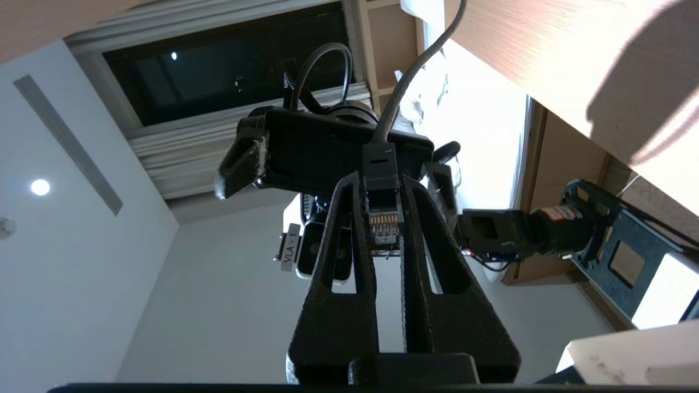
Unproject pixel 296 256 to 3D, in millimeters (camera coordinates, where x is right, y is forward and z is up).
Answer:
(-45, 285, -48)

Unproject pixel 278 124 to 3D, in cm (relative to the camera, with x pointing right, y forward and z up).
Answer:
(-5.1, 24.4, 5.1)

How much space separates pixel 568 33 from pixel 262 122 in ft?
1.789

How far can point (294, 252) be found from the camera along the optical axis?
28.6 centimetres

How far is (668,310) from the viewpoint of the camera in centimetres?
44.9

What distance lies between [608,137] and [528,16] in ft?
0.932

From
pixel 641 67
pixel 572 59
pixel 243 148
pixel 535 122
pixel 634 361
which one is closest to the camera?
pixel 243 148

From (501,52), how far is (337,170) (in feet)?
2.258

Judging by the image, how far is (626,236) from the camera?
0.511 m

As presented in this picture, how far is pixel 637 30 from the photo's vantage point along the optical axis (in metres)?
0.426

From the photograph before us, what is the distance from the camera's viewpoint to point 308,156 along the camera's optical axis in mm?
251

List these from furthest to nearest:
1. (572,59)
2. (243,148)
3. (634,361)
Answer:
1. (572,59)
2. (634,361)
3. (243,148)

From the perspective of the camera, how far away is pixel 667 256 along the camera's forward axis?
0.445 m

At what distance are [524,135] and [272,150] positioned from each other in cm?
122.7

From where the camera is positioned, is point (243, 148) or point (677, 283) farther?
point (677, 283)

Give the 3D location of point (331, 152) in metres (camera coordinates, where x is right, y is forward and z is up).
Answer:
(-0.015, 0.249, 0.032)

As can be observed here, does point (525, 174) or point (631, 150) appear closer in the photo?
point (631, 150)

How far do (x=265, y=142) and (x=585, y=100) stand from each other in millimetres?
530

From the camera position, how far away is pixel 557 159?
1348 mm

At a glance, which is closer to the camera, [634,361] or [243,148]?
[243,148]

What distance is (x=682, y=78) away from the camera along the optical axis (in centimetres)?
38.2

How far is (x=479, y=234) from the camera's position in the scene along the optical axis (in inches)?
21.49

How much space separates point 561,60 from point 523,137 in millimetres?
741
